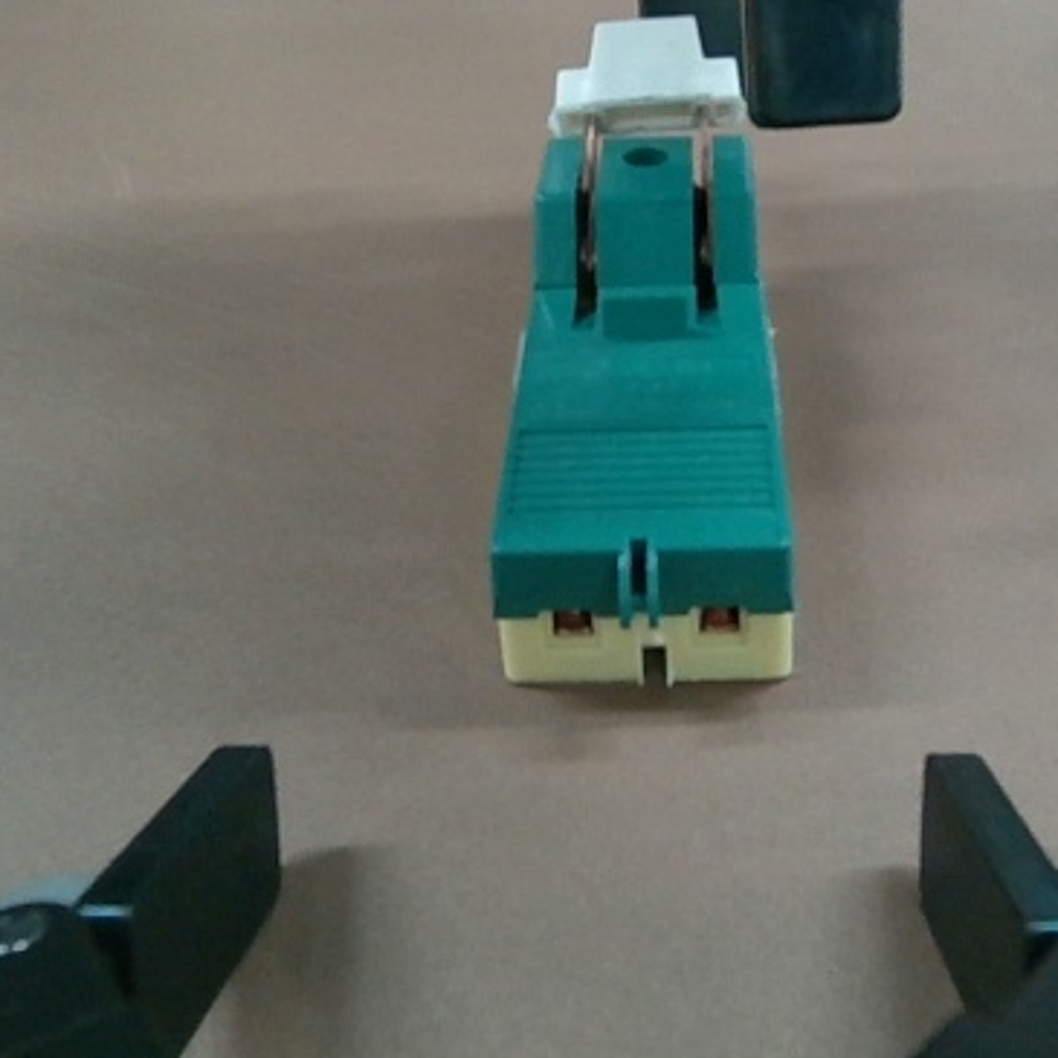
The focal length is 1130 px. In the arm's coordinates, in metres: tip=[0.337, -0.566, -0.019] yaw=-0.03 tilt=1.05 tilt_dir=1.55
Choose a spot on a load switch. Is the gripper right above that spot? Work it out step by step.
Load switch: pixel (639, 415)
Going straight down, the gripper lands at: (602, 819)
Error right in the picture ≈ 0.007 m
Error up in the picture ≈ 0.047 m
Picture right, in the arm's axes = (cos(yaw), sin(yaw)) = (cos(-0.03), sin(-0.03)) = (1.000, -0.030)
Picture up, in the arm's axes = (-sin(yaw), cos(yaw)) = (0.030, 1.000)
Move = error right × picture right + error up × picture up = 0.007 × (1.000, -0.030) + 0.047 × (0.030, 1.000) = (0.008, 0.047) m
New position = tip + move = (0.337, -0.566) + (0.008, 0.047) = (0.345, -0.519) m
Length of the move = √(0.008² + 0.047²) = 0.048 m
Lined up (within 0.02 m)? 0.048 ≥ 0.02, so no
